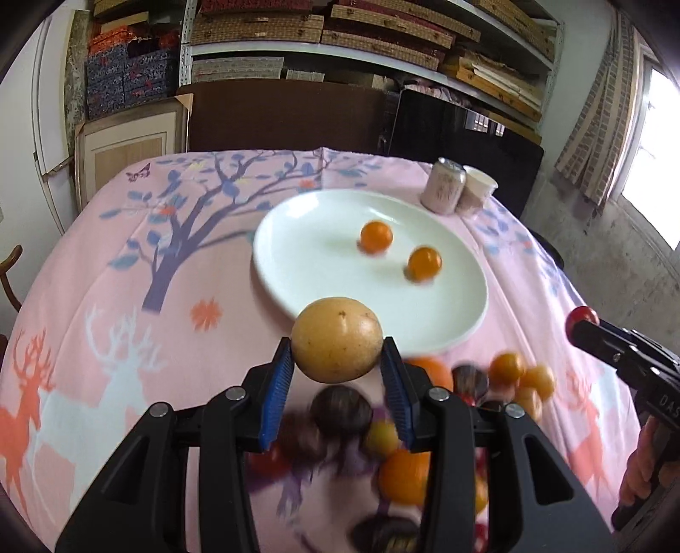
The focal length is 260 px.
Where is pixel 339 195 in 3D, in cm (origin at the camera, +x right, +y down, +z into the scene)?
(0.5, -11.7, 34.5)

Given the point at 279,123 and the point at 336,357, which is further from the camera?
the point at 279,123

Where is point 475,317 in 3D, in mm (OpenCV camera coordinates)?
(132, 35, 221)

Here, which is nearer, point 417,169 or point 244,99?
point 417,169

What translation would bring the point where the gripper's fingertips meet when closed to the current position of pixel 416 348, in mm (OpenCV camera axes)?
(61, 16, 56)

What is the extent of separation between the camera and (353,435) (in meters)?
0.154

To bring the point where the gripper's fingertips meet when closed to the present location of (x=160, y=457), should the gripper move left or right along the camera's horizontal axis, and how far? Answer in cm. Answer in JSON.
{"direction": "left", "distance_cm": 4.6}

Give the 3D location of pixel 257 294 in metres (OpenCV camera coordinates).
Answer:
(-0.074, 0.013, 0.239)

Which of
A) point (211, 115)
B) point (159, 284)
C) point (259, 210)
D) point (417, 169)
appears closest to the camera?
point (159, 284)

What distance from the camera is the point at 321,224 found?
32.2 centimetres

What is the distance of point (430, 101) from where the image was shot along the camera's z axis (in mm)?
856

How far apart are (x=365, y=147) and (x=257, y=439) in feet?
3.899

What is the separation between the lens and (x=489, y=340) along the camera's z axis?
0.247m

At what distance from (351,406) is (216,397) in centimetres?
11.1

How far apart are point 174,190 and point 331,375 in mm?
401

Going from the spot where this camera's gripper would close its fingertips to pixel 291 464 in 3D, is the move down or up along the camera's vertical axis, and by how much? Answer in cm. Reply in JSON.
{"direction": "down", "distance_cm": 7.8}

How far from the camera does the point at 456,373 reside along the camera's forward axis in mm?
195

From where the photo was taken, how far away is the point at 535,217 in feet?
4.139

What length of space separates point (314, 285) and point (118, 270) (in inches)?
9.02

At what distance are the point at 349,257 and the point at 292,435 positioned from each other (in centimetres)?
20.3

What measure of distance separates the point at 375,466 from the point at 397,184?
468 millimetres

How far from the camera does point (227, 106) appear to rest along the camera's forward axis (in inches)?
32.35

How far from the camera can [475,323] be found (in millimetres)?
211

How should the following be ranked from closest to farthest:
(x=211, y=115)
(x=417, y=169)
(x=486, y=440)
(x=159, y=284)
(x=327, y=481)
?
(x=486, y=440) → (x=327, y=481) → (x=159, y=284) → (x=417, y=169) → (x=211, y=115)

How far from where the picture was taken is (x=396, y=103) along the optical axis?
93.1 centimetres

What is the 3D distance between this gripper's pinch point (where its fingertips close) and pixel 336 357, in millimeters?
33
